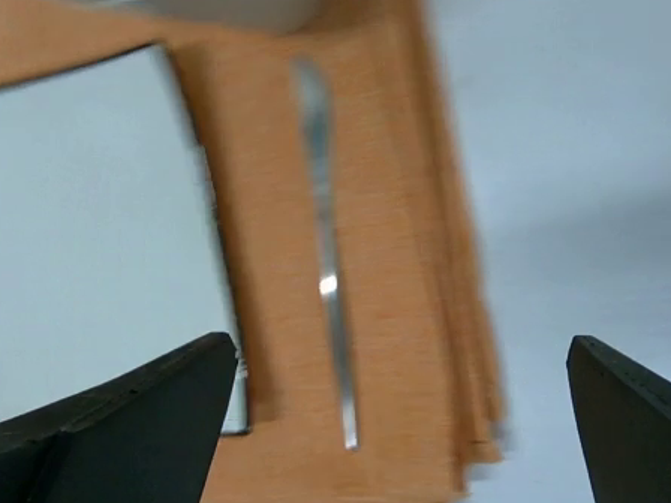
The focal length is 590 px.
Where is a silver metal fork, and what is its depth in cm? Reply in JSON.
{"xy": [313, 90], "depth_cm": 30.3}
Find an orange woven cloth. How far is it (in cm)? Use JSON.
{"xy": [424, 355], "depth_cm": 30.8}
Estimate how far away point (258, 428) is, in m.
0.339
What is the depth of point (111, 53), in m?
0.313
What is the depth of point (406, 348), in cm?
31.1
